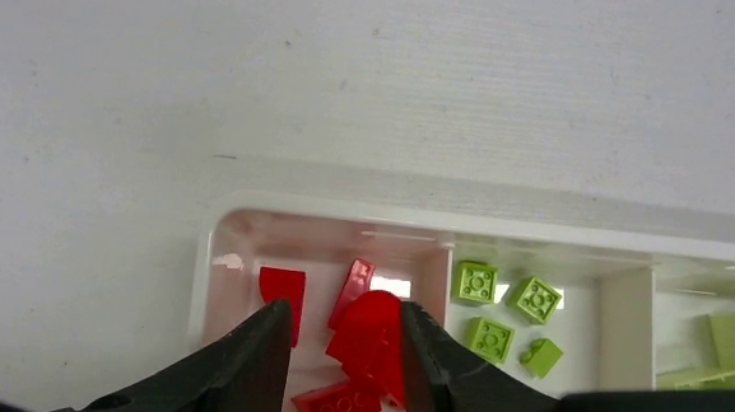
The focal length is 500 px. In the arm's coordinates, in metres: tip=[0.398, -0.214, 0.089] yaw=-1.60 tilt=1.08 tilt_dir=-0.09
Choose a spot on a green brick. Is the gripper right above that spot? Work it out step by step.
Green brick: pixel (539, 359)
Spot straight below the gripper: (342, 321)
Gap right in the picture ~ 0.088 m
Gap up in the picture ~ -0.015 m
Picture right, in the arm's axes = (cos(yaw), sin(yaw)) = (cos(-1.60), sin(-1.60)) = (-0.029, -1.000)
Picture up, in the arm's axes = (-sin(yaw), cos(yaw)) = (1.000, -0.029)
Move = gap right * picture right + gap up * picture up = 0.088 * (-0.029, -1.000) + (-0.015) * (1.000, -0.029) = (-0.018, -0.088) m
Target = tip + move = (0.398, -0.214) + (-0.018, -0.088) = (0.380, -0.302) m
Distance to move = sqrt((-0.018)**2 + (-0.088)**2) = 0.090 m
Lined up (within 0.02 m)? 0.090 >= 0.02, so no
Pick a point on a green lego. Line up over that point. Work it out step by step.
Green lego: pixel (534, 298)
Spot straight below the gripper: (342, 321)
Gap right in the picture ~ 0.087 m
Gap up in the picture ~ 0.012 m
Picture right, in the arm's axes = (cos(yaw), sin(yaw)) = (cos(-1.60), sin(-1.60)) = (-0.029, -1.000)
Picture up, in the arm's axes = (-sin(yaw), cos(yaw)) = (1.000, -0.029)
Move = gap right * picture right + gap up * picture up = 0.087 * (-0.029, -1.000) + 0.012 * (1.000, -0.029) = (0.009, -0.087) m
Target = tip + move = (0.398, -0.214) + (0.009, -0.087) = (0.407, -0.301) m
Distance to move = sqrt(0.009**2 + (-0.087)**2) = 0.087 m
Lined up already (within 0.02 m)? 0.087 >= 0.02, so no
